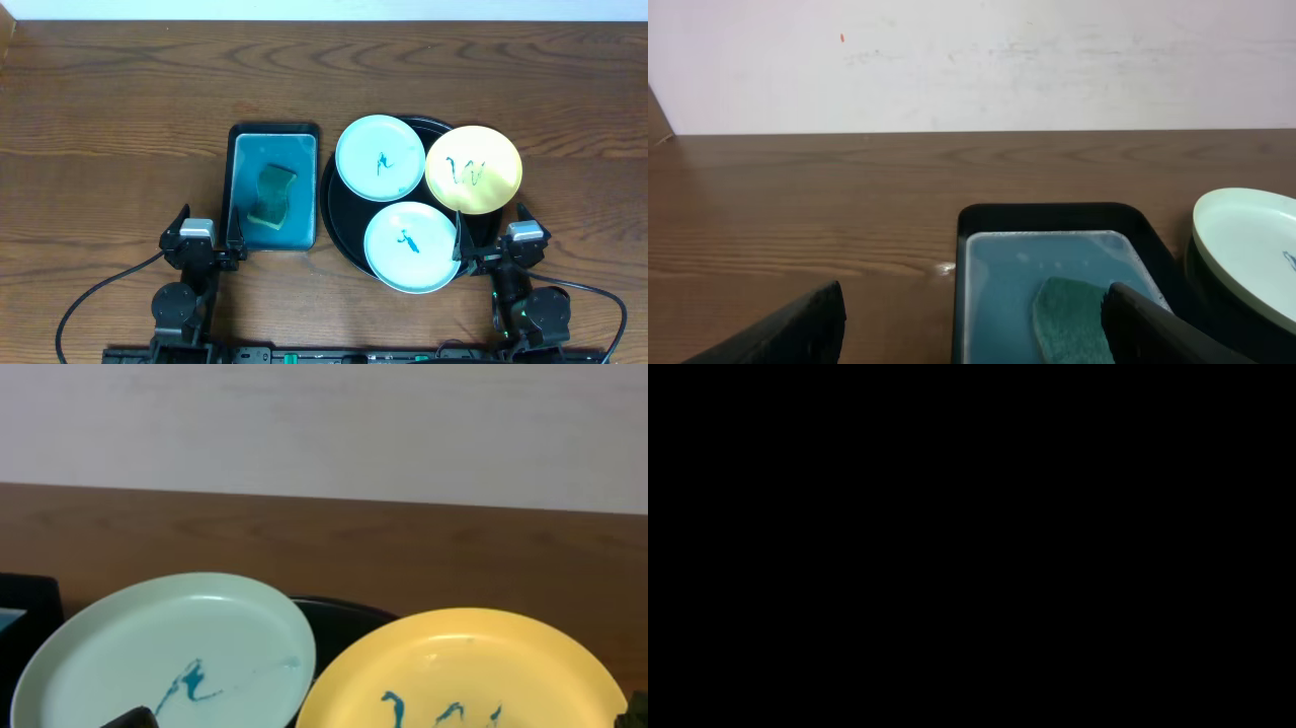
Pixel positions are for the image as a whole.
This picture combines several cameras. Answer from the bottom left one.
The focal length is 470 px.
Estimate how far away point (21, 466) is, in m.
0.659
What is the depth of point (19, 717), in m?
0.274
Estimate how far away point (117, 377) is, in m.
0.588
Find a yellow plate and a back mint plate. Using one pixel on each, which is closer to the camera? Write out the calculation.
Yellow plate: at (462, 721), depth ≈ 28.0 cm
Back mint plate: at (158, 676), depth ≈ 32.3 cm
Depths: 28.0 < 32.3
Answer: yellow plate
